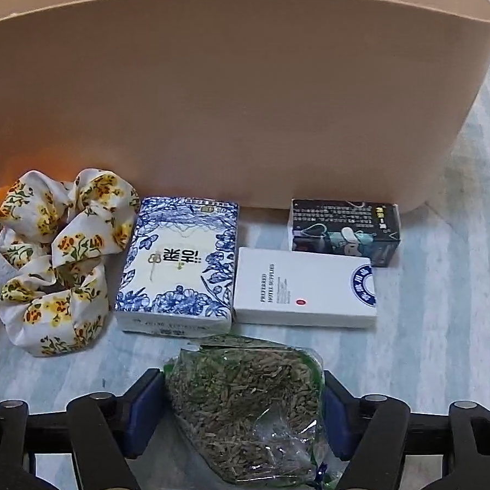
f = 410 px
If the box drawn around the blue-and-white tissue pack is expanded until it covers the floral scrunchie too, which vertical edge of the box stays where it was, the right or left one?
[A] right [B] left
A
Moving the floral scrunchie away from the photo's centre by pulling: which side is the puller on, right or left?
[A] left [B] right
A
